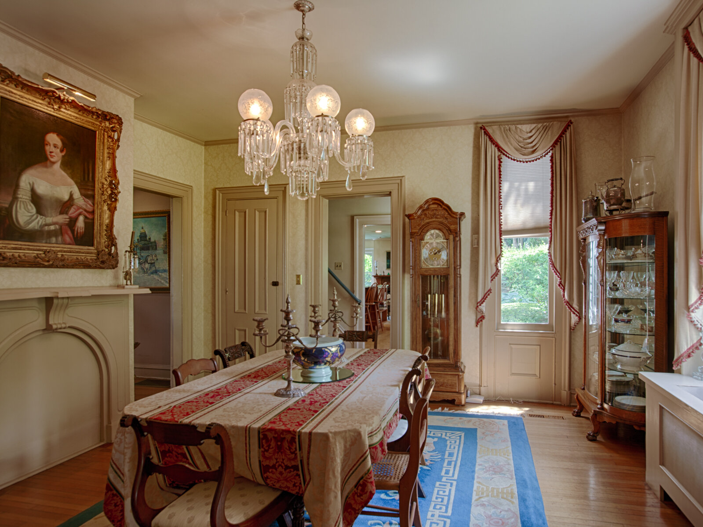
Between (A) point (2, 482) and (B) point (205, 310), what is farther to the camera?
(B) point (205, 310)

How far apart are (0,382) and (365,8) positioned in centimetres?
315

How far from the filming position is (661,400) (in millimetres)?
2530

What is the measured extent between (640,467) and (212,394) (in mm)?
2787

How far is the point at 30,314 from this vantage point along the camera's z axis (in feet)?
9.45

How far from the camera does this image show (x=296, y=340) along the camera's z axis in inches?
78.8

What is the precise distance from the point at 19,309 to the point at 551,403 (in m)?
4.43

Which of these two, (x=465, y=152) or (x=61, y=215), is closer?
(x=61, y=215)

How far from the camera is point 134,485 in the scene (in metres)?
1.48

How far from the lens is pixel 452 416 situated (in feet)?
12.9

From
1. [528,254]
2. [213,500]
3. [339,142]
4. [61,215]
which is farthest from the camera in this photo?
[528,254]

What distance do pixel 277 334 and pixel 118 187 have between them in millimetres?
2204

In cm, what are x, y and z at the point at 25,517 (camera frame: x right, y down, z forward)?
(-174, 135, 237)

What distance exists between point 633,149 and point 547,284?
142 cm

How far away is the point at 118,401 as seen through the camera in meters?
3.57

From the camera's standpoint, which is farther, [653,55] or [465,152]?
[465,152]

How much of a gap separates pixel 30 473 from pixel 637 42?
4.89m

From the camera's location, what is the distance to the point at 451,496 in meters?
2.52

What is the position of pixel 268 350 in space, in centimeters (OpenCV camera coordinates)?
(-95, 100, 511)

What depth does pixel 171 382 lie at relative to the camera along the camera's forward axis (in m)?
5.08

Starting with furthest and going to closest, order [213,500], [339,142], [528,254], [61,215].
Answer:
[528,254] → [61,215] → [339,142] → [213,500]

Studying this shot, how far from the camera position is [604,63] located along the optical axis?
3.27 metres

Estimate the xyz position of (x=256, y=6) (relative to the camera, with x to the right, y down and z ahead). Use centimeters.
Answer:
(-55, -149, 259)
